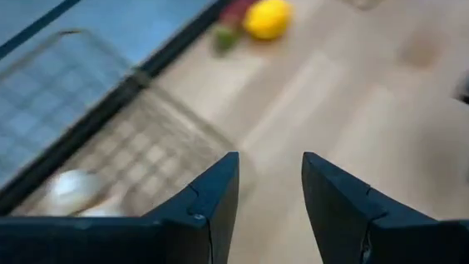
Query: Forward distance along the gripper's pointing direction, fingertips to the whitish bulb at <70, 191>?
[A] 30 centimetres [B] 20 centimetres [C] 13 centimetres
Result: [C]
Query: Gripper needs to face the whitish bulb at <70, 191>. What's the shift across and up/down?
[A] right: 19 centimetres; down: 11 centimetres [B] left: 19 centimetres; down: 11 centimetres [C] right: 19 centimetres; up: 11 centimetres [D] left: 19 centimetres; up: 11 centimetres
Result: [B]
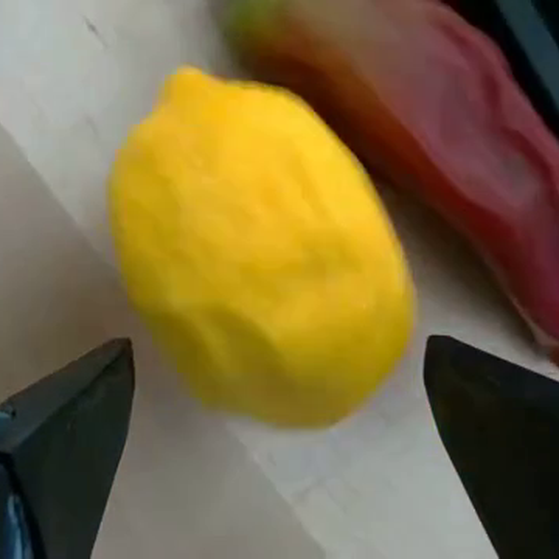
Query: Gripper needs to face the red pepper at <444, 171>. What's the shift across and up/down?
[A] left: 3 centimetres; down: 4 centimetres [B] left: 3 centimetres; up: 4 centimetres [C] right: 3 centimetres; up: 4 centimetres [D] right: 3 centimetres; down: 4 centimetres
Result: [C]
